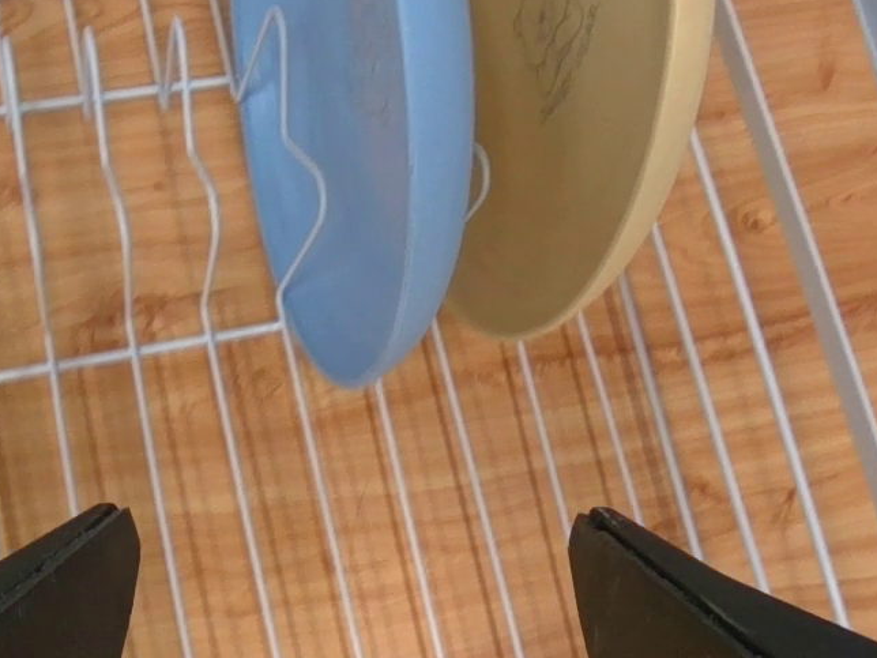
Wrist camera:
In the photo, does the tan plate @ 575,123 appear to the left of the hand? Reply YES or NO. NO
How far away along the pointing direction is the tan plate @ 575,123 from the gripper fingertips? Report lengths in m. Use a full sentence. Moving straight along its axis, the tool tip reaches the level of the tan plate @ 575,123 after 0.159 m.
